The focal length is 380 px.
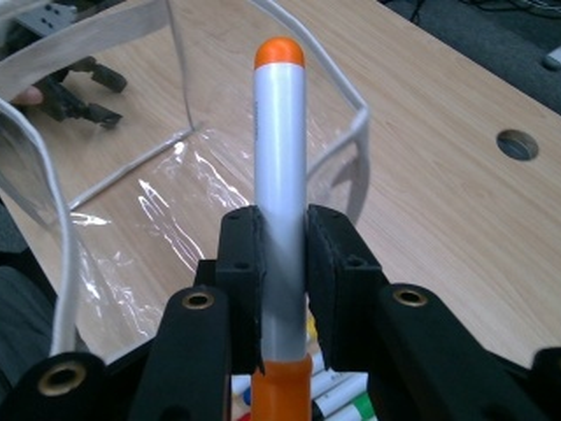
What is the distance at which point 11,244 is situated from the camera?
1035 mm

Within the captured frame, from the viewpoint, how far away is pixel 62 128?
442 mm

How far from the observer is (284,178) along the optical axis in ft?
0.370

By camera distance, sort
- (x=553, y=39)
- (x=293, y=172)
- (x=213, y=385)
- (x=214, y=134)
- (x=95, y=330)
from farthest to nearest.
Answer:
1. (x=553, y=39)
2. (x=214, y=134)
3. (x=95, y=330)
4. (x=293, y=172)
5. (x=213, y=385)

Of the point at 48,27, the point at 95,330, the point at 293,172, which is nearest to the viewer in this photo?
the point at 293,172

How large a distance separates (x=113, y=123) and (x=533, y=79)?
162.3 cm

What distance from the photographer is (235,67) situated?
517mm

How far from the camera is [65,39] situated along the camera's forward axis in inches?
11.68

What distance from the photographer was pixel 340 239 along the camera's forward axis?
0.089 m

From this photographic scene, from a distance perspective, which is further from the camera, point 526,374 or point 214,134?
point 214,134

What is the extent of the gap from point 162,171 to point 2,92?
181 millimetres

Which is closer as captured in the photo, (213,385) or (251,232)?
(213,385)

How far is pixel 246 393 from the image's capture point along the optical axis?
309 mm

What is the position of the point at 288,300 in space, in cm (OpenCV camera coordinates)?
(0.2, 2.6, 10.9)

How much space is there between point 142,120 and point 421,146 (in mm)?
341

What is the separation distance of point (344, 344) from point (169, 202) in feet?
1.158

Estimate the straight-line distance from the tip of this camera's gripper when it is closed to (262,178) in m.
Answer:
0.018

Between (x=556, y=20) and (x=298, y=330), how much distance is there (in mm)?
2159

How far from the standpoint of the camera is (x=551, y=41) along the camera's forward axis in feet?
5.386

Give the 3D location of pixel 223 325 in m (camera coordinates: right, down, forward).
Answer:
(-0.010, 0.019, 0.063)

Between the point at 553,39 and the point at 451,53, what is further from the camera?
the point at 553,39

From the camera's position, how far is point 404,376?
0.198 feet

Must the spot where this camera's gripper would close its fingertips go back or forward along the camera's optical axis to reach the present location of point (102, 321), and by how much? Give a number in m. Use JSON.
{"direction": "forward", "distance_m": 0.226}

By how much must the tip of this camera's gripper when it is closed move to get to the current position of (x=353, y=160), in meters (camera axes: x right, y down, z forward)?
(0.041, -0.034, 0.104)

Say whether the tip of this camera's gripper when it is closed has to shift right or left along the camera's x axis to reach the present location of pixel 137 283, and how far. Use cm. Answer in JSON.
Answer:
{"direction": "left", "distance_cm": 13.8}

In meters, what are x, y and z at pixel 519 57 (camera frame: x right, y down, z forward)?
(0.943, -0.608, 1.578)

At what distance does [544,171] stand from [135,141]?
48.1 centimetres
